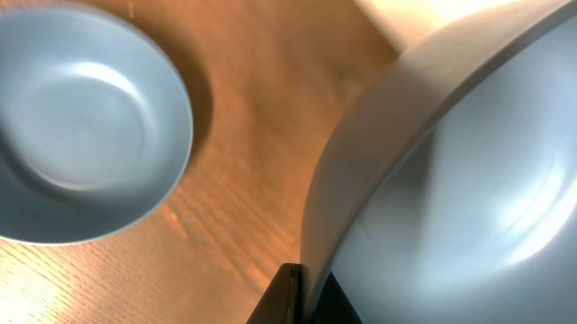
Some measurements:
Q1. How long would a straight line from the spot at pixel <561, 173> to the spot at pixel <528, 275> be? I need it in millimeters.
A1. It's about 51 mm.

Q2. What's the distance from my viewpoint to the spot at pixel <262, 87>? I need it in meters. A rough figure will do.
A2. About 0.36 m.

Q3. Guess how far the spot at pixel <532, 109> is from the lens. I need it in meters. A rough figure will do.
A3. That's 0.13 m.

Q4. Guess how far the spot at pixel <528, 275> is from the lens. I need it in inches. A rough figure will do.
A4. It's about 6 in away.

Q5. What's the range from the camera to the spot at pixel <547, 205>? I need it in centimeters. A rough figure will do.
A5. Close to 15 cm.

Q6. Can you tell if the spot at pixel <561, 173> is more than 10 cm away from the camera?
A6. Yes

